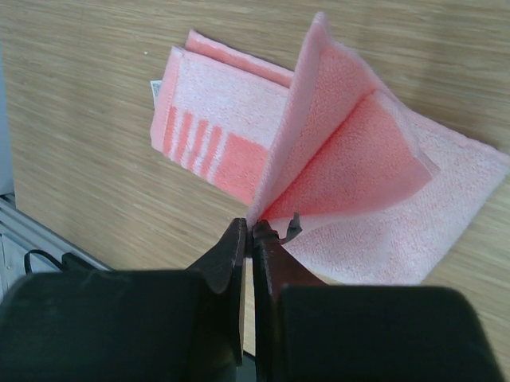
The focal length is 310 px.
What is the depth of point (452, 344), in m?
0.030
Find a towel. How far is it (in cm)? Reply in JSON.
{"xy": [259, 122], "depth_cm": 27.8}
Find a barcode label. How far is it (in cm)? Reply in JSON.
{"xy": [154, 83], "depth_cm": 32.6}
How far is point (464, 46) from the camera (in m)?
0.202
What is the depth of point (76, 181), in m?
0.434
